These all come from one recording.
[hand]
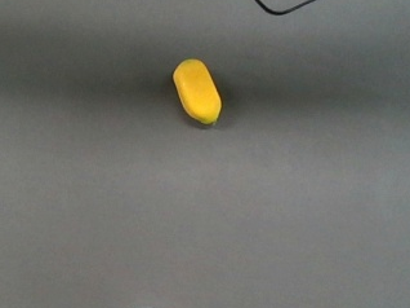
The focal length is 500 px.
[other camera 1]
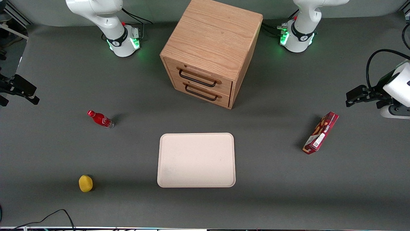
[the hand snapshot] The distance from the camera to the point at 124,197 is 0.65 meters.
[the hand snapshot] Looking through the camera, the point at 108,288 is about 0.63 meters away.
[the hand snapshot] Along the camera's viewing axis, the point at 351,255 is 0.68 meters out.
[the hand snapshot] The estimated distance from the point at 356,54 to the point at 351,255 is 0.27 meters.
